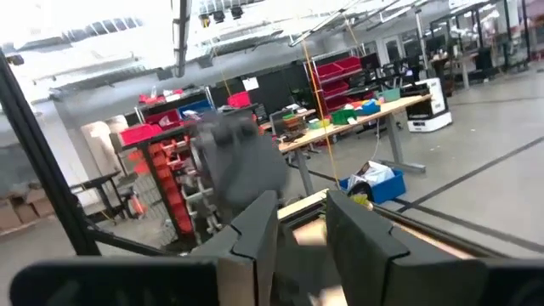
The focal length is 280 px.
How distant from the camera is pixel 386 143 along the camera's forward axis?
401.1cm

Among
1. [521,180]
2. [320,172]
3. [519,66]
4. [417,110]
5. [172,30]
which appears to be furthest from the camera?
[519,66]

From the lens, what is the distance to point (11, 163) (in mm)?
4524

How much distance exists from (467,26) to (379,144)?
124.66 inches

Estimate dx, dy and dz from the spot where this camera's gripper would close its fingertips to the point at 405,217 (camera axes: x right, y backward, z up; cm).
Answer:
(31.8, -56.8, -13.7)

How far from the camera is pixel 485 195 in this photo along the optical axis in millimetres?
2127

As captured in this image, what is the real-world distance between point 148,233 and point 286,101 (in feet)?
10.208

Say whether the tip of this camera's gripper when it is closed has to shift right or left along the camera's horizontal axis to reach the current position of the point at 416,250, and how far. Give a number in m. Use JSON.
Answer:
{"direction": "right", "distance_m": 0.021}

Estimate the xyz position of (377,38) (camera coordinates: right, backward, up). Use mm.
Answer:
(1993, -5204, 2205)

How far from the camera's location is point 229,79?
4907 mm

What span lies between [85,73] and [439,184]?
4917 millimetres

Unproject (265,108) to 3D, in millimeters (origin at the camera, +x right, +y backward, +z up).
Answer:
(-134, -4931, 826)

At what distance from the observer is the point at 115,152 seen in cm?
456.9

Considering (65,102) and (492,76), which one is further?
(492,76)

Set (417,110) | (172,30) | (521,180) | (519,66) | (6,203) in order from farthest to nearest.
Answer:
(519,66) → (6,203) → (417,110) → (172,30) → (521,180)

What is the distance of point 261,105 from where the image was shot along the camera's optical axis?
491.1 cm

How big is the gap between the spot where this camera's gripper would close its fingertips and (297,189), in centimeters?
336.0

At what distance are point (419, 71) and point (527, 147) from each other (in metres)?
2.072

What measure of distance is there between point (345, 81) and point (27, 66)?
4.805 meters

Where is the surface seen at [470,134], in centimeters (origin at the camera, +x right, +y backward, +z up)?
(248.5, -343.2, 25.0)

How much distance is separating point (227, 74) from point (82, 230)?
4562 mm

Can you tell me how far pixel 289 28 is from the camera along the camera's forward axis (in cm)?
493.0

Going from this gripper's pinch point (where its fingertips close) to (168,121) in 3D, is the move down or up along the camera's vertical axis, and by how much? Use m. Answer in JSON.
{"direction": "up", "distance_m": 0.501}

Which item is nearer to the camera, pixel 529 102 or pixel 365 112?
pixel 365 112

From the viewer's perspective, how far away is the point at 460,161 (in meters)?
2.818

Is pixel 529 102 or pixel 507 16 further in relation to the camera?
pixel 507 16

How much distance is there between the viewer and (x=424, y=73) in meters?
4.297
